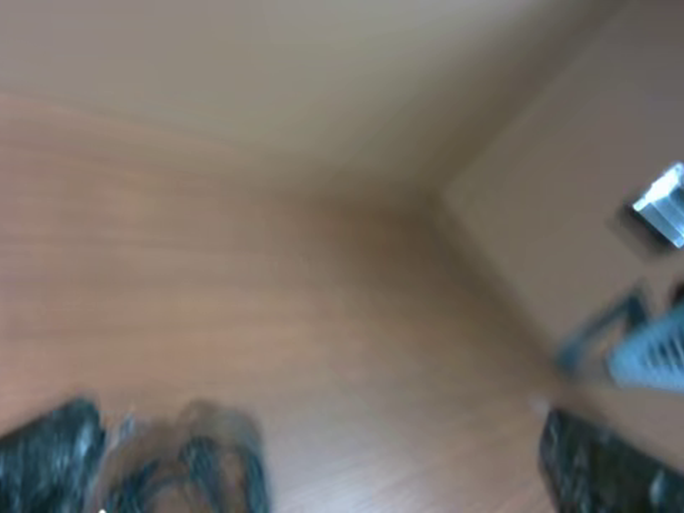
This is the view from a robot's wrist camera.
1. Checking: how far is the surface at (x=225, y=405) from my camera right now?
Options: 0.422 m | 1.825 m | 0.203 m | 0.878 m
0.422 m
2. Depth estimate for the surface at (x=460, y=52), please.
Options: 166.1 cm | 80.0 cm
80.0 cm
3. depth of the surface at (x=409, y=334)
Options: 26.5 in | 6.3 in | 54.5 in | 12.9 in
26.5 in
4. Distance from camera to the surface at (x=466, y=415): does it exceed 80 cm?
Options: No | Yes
No
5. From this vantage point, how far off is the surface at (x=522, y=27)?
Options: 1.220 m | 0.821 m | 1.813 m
0.821 m
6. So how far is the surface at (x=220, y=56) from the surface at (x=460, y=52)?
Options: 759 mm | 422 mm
422 mm
